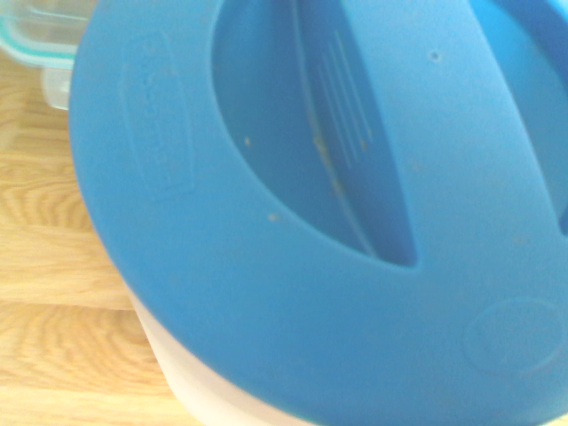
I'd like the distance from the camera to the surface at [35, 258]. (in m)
0.350 meters

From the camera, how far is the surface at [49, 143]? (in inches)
14.8 inches

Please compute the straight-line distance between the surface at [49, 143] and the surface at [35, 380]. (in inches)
6.2 inches

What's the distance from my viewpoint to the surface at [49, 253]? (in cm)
35.2 centimeters

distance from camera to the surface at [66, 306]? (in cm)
34.4 centimeters

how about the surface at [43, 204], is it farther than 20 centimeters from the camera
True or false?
true

